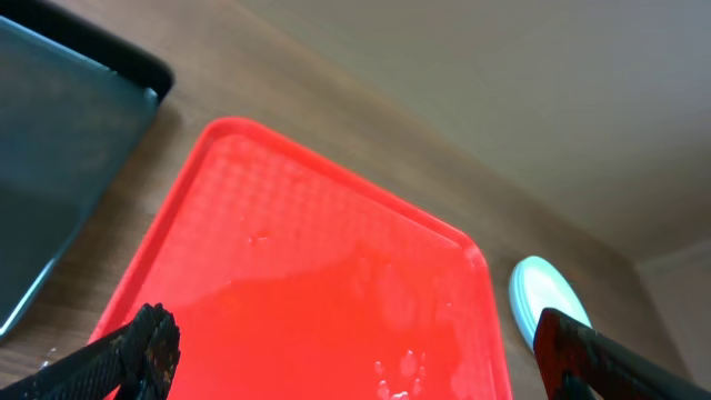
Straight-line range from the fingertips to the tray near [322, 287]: 26.3 centimeters.
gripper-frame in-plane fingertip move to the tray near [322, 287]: Left 3.2 centimeters and down 15.8 centimeters.
